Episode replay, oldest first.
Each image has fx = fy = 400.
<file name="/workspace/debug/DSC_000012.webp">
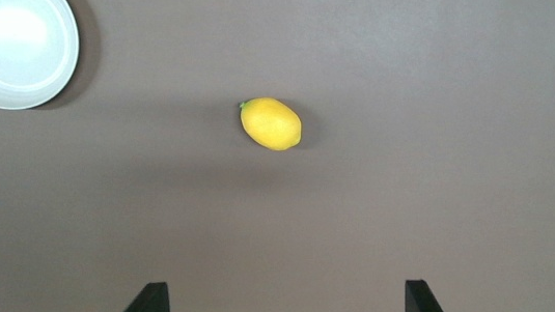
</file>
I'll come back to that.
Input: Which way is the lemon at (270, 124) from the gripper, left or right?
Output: left
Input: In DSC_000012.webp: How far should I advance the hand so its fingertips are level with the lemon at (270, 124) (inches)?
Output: roughly 14.5 inches
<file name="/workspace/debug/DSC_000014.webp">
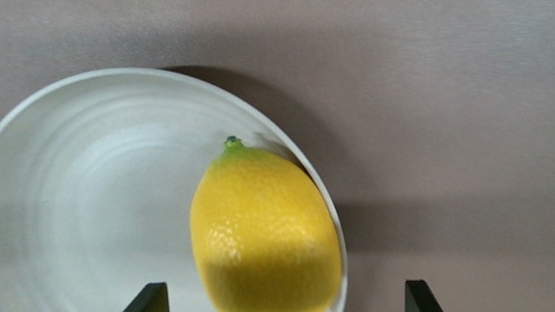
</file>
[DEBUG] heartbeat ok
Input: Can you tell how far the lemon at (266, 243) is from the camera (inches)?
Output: roughly 6.2 inches
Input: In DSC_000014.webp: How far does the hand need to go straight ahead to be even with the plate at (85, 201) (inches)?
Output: roughly 2.3 inches
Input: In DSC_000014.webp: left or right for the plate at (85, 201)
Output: left
